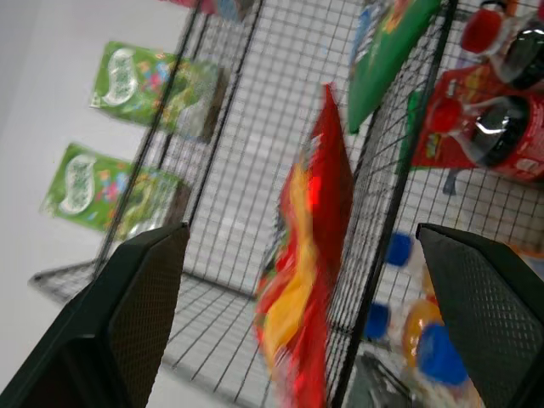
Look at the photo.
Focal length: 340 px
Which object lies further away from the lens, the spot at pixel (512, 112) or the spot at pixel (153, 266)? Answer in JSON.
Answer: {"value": "spot at pixel (512, 112)"}
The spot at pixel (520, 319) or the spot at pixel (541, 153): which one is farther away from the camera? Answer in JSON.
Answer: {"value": "spot at pixel (541, 153)"}
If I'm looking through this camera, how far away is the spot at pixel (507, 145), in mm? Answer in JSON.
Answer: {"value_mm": 275}
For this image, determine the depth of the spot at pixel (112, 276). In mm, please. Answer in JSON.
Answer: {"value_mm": 68}
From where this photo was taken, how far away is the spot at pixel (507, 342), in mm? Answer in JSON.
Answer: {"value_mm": 64}
